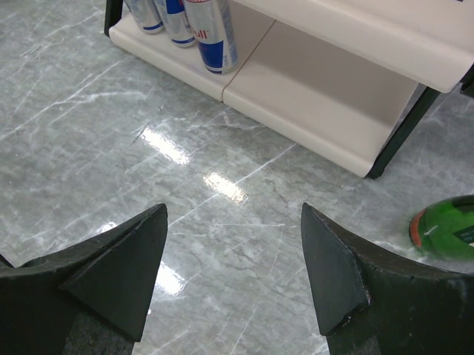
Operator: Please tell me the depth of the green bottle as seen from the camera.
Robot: about 30 cm
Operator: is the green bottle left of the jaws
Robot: no
